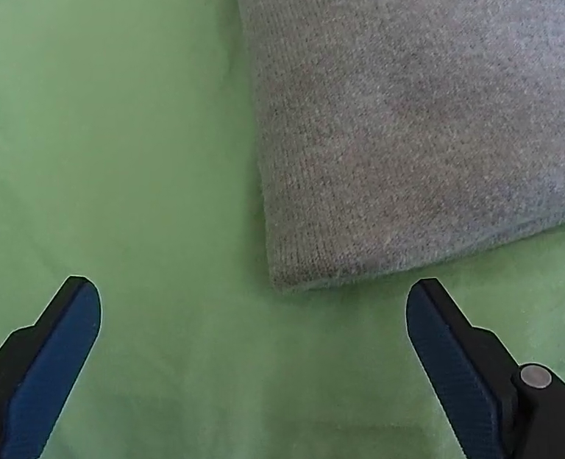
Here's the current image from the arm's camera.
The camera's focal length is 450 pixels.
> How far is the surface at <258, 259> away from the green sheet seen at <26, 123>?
13.0 centimeters
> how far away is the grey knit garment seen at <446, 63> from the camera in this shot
13.3 centimeters
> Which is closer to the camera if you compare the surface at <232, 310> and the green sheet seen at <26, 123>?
the surface at <232, 310>
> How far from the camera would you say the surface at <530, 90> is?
13.0 centimeters
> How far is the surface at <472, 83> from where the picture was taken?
13.1 centimeters
